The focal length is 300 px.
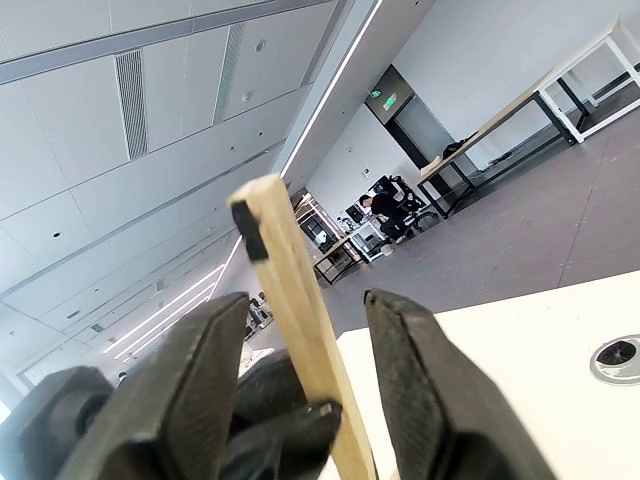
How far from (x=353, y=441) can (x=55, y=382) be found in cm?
11.2

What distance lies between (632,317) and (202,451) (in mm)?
413

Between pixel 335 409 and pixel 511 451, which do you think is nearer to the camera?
pixel 511 451

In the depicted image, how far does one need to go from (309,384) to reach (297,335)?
0.82 inches

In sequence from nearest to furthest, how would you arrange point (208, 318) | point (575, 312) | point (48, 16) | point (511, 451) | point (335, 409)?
1. point (511, 451)
2. point (208, 318)
3. point (335, 409)
4. point (575, 312)
5. point (48, 16)

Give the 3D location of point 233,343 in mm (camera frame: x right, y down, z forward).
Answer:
(-24, 24, 88)

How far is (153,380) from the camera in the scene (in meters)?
0.060

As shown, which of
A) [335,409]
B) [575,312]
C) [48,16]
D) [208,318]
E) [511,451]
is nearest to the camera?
[511,451]

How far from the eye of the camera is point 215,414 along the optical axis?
0.071m

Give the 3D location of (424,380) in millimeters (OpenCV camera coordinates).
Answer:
(21, 24, 61)

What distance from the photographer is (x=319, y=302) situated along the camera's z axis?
10.4 cm

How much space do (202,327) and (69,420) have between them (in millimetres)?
76

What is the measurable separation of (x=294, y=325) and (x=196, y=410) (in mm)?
38

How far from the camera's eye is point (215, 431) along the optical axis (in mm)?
71

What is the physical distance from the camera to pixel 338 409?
10.6cm

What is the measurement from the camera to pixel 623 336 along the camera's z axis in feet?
0.955

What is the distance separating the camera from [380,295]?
0.306ft

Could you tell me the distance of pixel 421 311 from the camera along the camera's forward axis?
0.253 ft

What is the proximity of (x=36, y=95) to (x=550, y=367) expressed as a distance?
7.472ft

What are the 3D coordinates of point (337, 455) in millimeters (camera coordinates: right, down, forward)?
(7, 72, 112)

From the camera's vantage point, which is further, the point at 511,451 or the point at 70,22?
the point at 70,22

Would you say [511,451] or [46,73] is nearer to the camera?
[511,451]

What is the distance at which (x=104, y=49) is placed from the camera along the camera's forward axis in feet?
5.130
